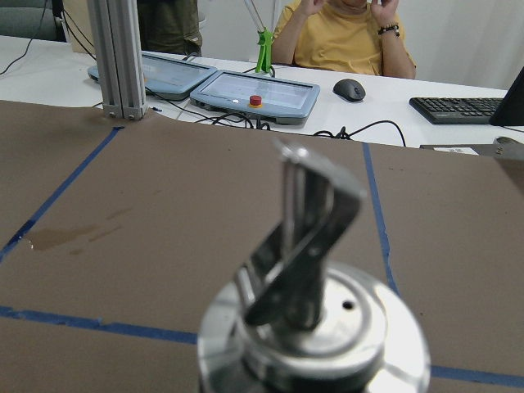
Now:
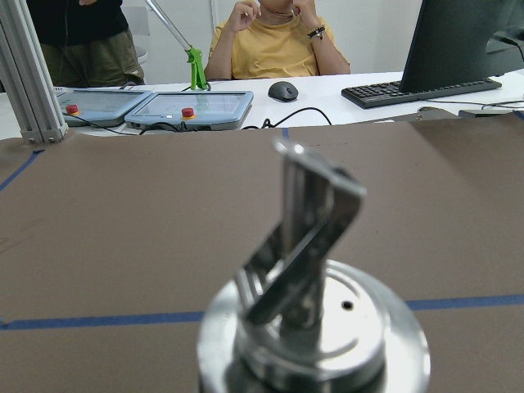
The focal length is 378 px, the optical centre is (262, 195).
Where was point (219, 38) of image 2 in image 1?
[288, 19]
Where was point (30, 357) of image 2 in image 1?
[131, 366]
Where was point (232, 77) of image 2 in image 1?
[294, 62]
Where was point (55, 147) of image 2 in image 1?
[134, 126]
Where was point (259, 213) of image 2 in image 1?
[345, 241]
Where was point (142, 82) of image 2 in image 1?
[199, 51]
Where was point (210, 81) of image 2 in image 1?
[273, 64]
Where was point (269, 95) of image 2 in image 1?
[334, 91]
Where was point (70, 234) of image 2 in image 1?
[157, 231]
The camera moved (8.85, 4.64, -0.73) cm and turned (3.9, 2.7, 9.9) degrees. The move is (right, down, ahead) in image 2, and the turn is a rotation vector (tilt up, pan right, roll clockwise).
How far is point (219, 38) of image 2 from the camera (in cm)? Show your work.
In image 1: (288, 19)
Lens distortion: small
Corrected for the turn = (288, 19) rotated by (-3.9, -2.7, -9.9) degrees = (242, 49)
Parallax in x = 242 − 219 = 23 px
Pixels from centre = 242 − 262 = -20 px
Depth = (focal length × move right − pixels from centre × move ahead) / parallax = (378 × 8.85 − (-20) × (-0.73)) / 23 = (3345.3 − 14.6) / 23 = 3330.7 / 23 = 144.8 cm
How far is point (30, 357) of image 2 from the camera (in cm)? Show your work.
In image 1: (131, 366)
Lens distortion: small
Corrected for the turn = (131, 366) rotated by (-3.9, -2.7, -9.9) degrees = (141, 424)
Parallax in x = 141 − 30 = 111 px
Pixels from centre = 141 − 262 = -121 px
Depth = (focal length × move right − pixels from centre × move ahead) / parallax = (378 × 8.85 − (-121) × (-0.73)) / 111 = (3345.3 − 88.33) / 111 = 3256.97 / 111 = 29.3 cm
